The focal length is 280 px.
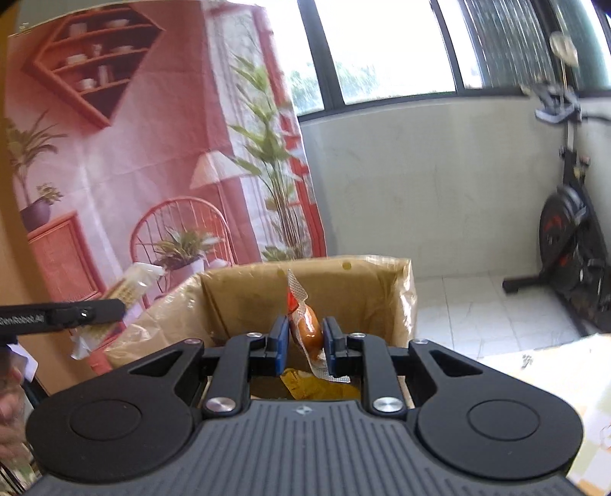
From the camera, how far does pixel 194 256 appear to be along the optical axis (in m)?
1.026

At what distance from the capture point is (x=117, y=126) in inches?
29.72

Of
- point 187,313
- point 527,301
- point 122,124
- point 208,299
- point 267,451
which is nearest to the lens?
point 267,451

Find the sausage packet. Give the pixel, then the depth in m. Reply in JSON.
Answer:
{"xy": [306, 330], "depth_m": 0.123}

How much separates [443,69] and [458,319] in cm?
134.6

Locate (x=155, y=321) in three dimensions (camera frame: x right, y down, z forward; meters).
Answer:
(-0.181, 0.085, 0.309)

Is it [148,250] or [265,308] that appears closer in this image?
[265,308]

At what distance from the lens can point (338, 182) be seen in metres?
1.540

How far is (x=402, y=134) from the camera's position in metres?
1.315

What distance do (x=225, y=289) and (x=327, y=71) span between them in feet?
5.034

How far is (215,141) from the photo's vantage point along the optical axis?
1021mm

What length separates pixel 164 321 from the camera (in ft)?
1.052

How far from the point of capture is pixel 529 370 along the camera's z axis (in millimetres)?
313

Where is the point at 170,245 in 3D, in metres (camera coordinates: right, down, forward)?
(-0.480, -0.023, 0.954)

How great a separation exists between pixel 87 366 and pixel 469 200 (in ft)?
6.263

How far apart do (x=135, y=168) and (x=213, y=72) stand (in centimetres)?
51.1

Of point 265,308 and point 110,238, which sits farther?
point 110,238

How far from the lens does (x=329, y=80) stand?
1.440 m
